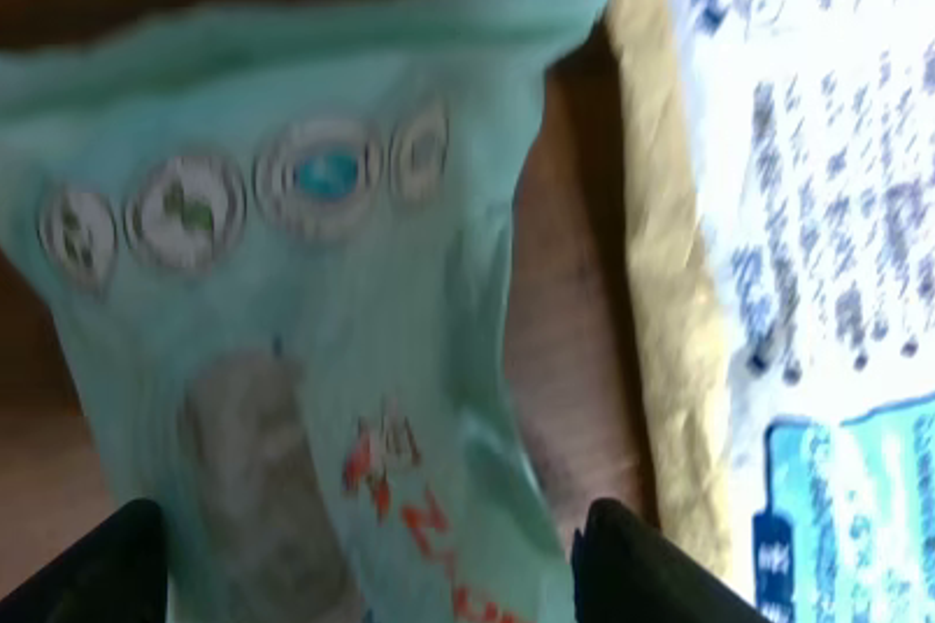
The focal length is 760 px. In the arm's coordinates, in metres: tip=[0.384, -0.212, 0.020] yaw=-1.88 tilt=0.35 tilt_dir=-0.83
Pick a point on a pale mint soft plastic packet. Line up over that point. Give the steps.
Pale mint soft plastic packet: pixel (238, 170)
Going straight down, the gripper lands at: (358, 544)
Gap right in the picture ≈ -0.014 m
Gap up in the picture ≈ 0.047 m
Picture right, in the arm's axes = (cos(yaw), sin(yaw)) = (cos(-1.88), sin(-1.88)) = (-0.304, -0.953)
Picture up, in the arm's axes = (-sin(yaw), cos(yaw)) = (0.953, -0.304)
Move = gap right · picture right + gap up · picture up = -0.014 · (-0.304, -0.953) + 0.047 · (0.953, -0.304) = (0.049, -0.001) m
Target = tip + move = (0.384, -0.212) + (0.049, -0.001) = (0.433, -0.213) m
Length of the move = √(0.049² + (-0.001)²) = 0.049 m
Already lined up (within 0.02 m)? 0.049 ≥ 0.02, so no
